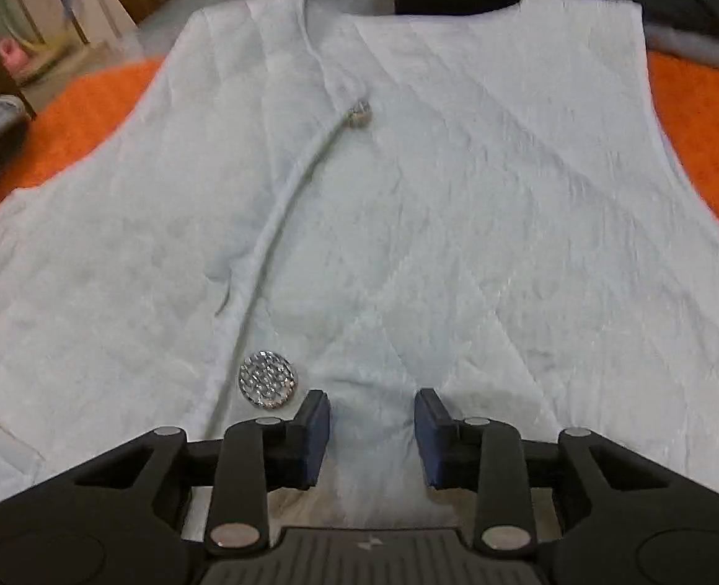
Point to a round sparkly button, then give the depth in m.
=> <267, 379>, 0.176 m
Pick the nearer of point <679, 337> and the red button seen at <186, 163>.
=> No red button in view
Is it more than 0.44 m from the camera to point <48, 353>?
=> No
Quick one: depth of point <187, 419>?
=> 0.171 m
